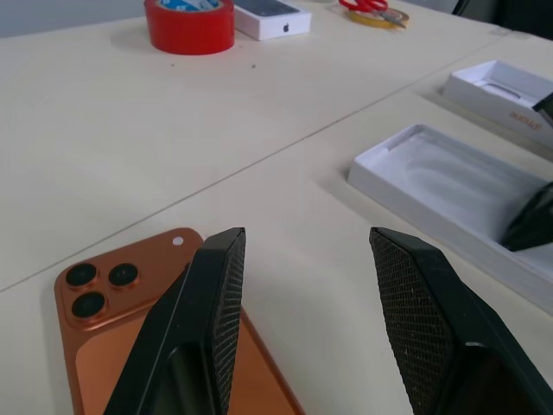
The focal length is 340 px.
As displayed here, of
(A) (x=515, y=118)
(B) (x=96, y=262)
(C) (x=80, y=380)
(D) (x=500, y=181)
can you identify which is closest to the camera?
(C) (x=80, y=380)

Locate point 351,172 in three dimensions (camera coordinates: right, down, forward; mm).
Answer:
(53, -26, 245)

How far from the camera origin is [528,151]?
0.997 ft

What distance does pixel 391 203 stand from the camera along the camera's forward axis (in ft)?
0.760

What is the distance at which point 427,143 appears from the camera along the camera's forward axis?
0.287 m

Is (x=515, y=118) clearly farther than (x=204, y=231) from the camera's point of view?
Yes

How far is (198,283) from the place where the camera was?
68mm

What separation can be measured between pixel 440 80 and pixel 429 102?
0.071 meters

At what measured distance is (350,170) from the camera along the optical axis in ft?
0.807

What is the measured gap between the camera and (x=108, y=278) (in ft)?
0.549

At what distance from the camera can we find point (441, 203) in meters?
0.240

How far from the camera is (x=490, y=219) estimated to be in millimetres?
231

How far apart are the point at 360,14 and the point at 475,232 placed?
1.664 feet

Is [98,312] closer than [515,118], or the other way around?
[98,312]

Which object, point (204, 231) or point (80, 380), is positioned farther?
point (204, 231)

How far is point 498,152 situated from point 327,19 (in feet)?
1.311

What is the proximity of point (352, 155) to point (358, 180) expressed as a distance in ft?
0.133

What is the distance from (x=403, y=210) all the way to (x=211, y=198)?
0.128 meters

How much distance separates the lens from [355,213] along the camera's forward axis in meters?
0.228

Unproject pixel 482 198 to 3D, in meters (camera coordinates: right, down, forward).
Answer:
(0.149, -0.008, 0.247)

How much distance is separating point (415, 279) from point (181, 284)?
49 millimetres

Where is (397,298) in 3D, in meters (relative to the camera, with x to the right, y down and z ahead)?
(0.029, 0.022, 0.083)

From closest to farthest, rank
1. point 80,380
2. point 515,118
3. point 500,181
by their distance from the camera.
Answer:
point 80,380
point 500,181
point 515,118
